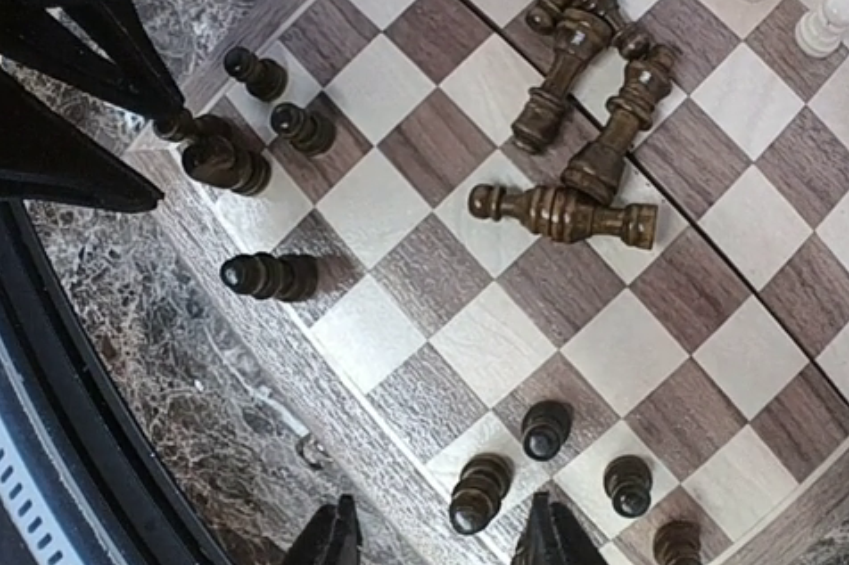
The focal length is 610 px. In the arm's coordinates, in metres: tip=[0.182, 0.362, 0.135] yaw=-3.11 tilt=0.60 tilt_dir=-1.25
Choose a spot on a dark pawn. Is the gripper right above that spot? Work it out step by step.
Dark pawn: pixel (264, 77)
Spot straight below the gripper: (503, 419)
Error right in the picture ≈ -0.082 m
Error up in the picture ≈ 0.118 m
Picture right, in the arm's axes = (cos(yaw), sin(yaw)) = (cos(-3.11), sin(-3.11)) = (-1.000, -0.032)
Picture up, in the arm's axes = (-sin(yaw), cos(yaw)) = (0.032, -1.000)
Move = error right * picture right + error up * picture up = -0.082 * (-1.000, -0.032) + 0.118 * (0.032, -1.000) = (0.086, -0.115) m
Target = tip + move = (0.182, 0.362) + (0.086, -0.115) = (0.268, 0.247) m
Length of the move = sqrt(0.086^2 + (-0.115)^2) = 0.144 m
Lined up (within 0.02 m)? 0.144 >= 0.02, so no
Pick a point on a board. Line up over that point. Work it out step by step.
Board: pixel (796, 316)
Spot straight below the gripper: (503, 419)
Error right in the picture ≈ 0.096 m
Error up in the picture ≈ 0.031 m
Picture right, in the arm's axes = (cos(yaw), sin(yaw)) = (cos(-3.11), sin(-3.11)) = (-1.000, -0.032)
Picture up, in the arm's axes = (-sin(yaw), cos(yaw)) = (0.032, -1.000)
Move = error right * picture right + error up * picture up = 0.096 * (-1.000, -0.032) + 0.031 * (0.032, -1.000) = (-0.095, -0.034) m
Target = tip + move = (0.182, 0.362) + (-0.095, -0.034) = (0.087, 0.328) m
Length of the move = sqrt((-0.095)^2 + (-0.034)^2) = 0.101 m
Lined up already (within 0.02 m)? 0.101 >= 0.02, so no
